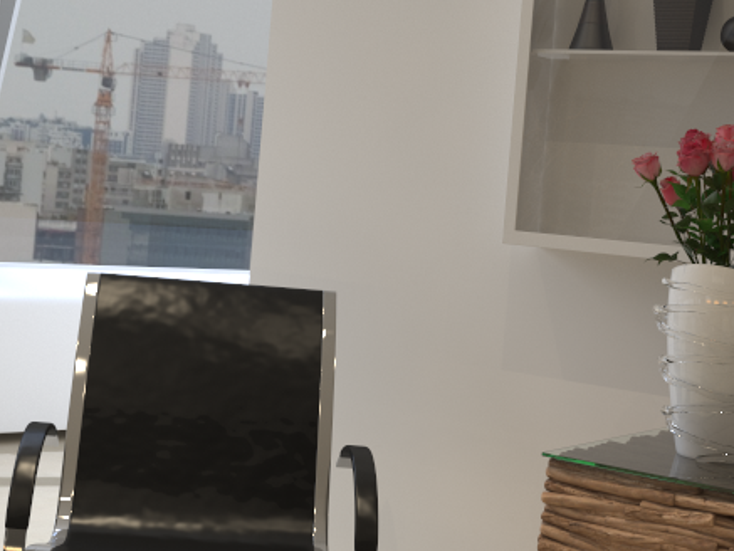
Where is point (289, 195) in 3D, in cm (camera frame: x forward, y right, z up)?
(414, -22, 22)

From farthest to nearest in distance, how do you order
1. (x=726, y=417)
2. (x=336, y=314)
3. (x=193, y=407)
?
(x=336, y=314)
(x=193, y=407)
(x=726, y=417)

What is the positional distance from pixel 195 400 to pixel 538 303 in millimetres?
875

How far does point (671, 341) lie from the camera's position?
9.66ft

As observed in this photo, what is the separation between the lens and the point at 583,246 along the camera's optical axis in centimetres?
346

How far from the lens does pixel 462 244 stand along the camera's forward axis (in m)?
3.83

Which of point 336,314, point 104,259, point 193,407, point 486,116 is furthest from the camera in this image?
point 104,259

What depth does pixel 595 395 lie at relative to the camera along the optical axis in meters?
3.63

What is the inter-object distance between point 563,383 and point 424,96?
0.83 metres

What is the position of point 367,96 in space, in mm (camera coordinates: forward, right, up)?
(3998, 0, 482)

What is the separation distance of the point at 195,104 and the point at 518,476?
3.85 metres

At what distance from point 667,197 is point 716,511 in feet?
2.08

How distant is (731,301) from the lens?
9.35 ft

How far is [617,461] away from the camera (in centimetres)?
282

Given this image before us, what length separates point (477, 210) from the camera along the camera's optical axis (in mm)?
3808

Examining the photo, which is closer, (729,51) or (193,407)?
(729,51)

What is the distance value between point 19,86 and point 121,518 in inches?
139

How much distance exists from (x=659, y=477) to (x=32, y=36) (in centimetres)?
446

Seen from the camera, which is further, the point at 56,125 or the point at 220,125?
the point at 220,125

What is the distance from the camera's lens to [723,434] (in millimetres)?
2890

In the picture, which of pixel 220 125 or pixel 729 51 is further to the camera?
pixel 220 125

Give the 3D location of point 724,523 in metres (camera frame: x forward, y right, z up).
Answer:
(2.65, 0.62, -0.43)

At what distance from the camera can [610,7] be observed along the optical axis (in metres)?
3.42
